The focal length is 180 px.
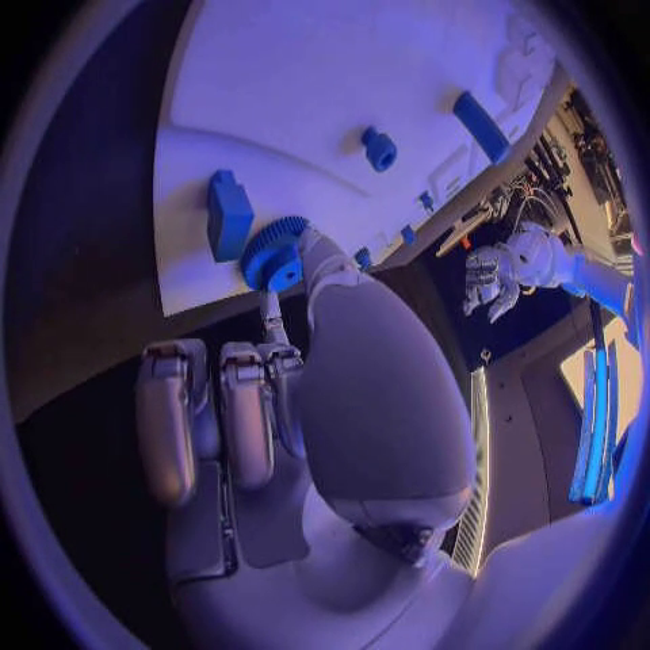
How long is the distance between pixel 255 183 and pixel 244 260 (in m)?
0.046

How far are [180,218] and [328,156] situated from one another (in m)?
0.070

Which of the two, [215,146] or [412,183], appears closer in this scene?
[215,146]

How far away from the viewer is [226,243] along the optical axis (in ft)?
0.198

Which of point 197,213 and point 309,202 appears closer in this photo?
point 197,213

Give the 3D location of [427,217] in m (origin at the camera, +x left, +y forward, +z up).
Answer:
(-0.195, 0.276, 0.158)

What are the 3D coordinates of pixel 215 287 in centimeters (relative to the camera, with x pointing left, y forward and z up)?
(7.8, 12.5, 2.3)

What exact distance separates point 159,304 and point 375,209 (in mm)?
195

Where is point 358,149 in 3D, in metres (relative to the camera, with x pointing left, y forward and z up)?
(-0.019, 0.074, 0.071)

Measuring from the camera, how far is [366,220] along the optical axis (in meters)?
0.173

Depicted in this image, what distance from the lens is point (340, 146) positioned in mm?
69

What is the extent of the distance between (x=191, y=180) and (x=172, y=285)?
61 millimetres

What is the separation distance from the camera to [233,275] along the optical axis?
0.414 feet

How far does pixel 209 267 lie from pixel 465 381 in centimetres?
258.7

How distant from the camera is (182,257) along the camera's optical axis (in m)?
0.081

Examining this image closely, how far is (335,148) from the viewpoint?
2.68 inches

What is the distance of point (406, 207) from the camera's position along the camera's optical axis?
0.639ft

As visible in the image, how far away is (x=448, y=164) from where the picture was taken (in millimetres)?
133

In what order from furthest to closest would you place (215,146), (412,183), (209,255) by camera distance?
1. (412,183)
2. (209,255)
3. (215,146)

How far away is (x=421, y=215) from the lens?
25.4 centimetres

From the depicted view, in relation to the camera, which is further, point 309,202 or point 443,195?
point 443,195

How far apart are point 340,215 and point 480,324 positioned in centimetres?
279.7

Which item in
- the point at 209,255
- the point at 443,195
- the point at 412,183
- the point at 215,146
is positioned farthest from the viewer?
the point at 443,195
